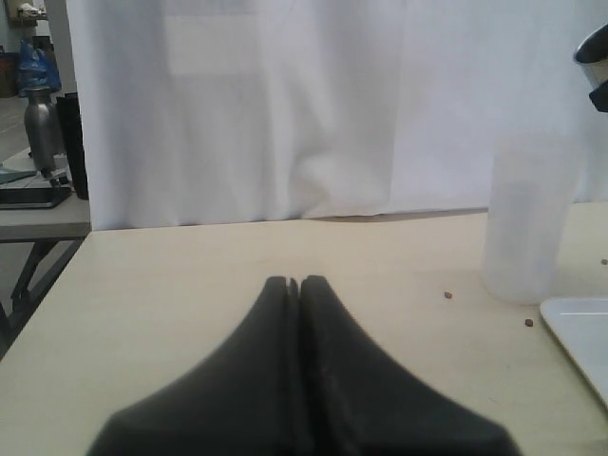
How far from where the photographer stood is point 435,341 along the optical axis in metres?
0.460

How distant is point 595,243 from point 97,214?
2.336 ft

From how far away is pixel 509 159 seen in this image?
45.9 centimetres

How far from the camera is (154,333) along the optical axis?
483mm

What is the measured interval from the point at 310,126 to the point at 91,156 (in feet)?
1.032

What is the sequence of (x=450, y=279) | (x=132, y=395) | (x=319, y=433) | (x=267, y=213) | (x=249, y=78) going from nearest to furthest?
1. (x=319, y=433)
2. (x=132, y=395)
3. (x=450, y=279)
4. (x=249, y=78)
5. (x=267, y=213)

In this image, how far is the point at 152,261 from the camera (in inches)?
24.65

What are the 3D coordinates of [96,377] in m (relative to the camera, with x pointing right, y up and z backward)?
(-0.187, -0.155, -0.428)

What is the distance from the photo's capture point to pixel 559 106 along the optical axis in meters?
0.694

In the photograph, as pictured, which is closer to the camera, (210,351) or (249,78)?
(210,351)

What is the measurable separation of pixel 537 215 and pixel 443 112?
25.1cm

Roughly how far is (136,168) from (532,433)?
57.6cm

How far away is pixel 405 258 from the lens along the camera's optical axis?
61.1 centimetres

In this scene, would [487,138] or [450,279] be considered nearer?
[450,279]

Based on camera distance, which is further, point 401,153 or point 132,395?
point 401,153

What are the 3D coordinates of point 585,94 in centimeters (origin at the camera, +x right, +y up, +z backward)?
(41.6, 16.4, -69.4)

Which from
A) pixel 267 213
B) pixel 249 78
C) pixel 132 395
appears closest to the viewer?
pixel 132 395

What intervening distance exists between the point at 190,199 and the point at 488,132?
452 millimetres

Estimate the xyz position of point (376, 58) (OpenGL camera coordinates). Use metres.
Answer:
(0.099, 0.198, -0.627)

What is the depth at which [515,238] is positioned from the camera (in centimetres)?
47.9

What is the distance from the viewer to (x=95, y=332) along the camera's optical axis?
487 millimetres

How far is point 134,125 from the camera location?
656 millimetres

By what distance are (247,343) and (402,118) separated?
0.617 meters
